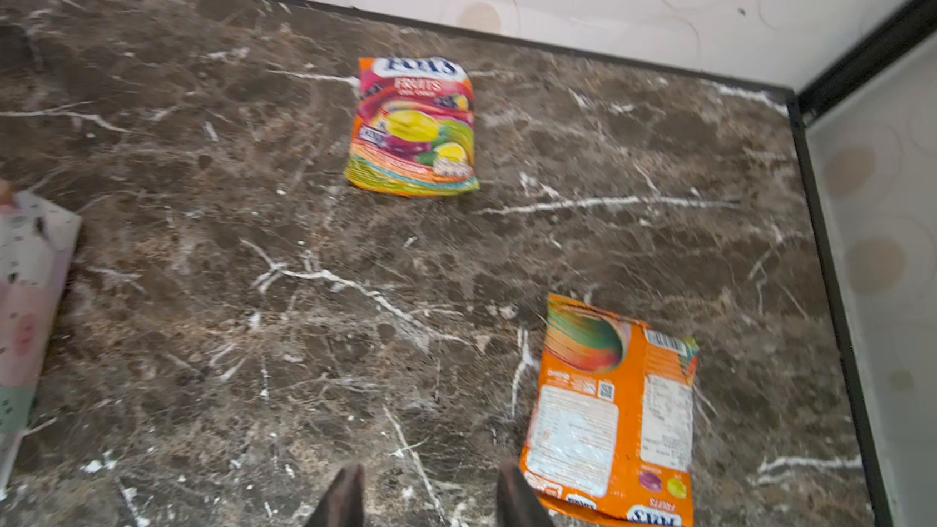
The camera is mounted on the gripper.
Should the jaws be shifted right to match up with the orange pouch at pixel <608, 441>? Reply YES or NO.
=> YES
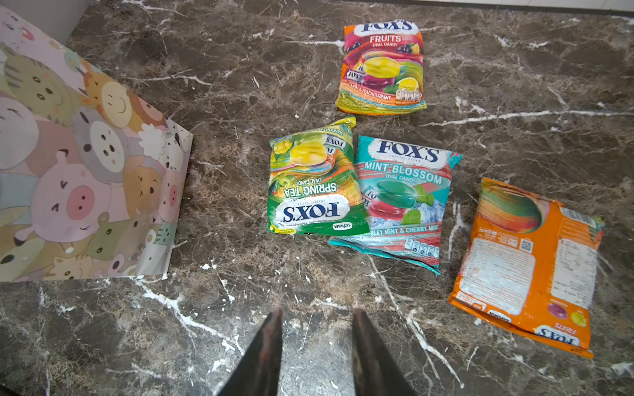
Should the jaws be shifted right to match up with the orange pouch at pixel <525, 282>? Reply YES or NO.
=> YES
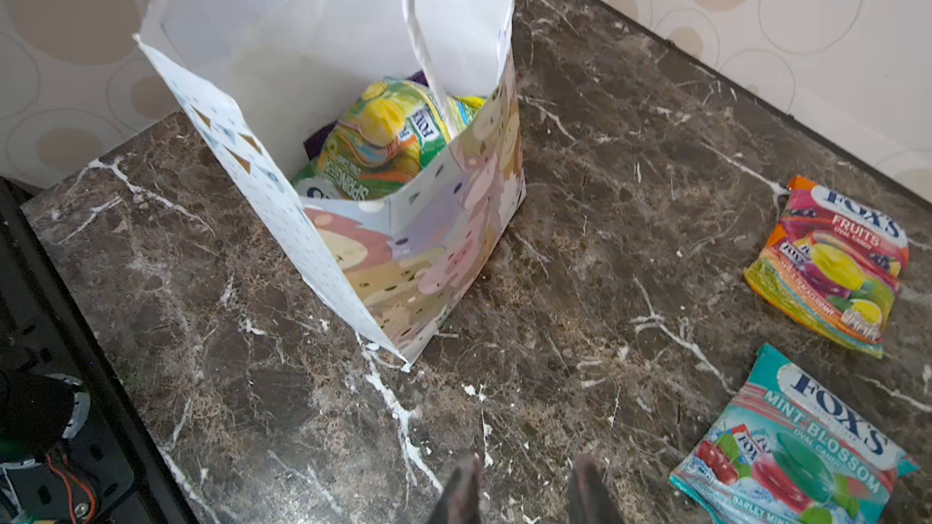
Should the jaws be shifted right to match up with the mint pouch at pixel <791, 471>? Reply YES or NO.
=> YES
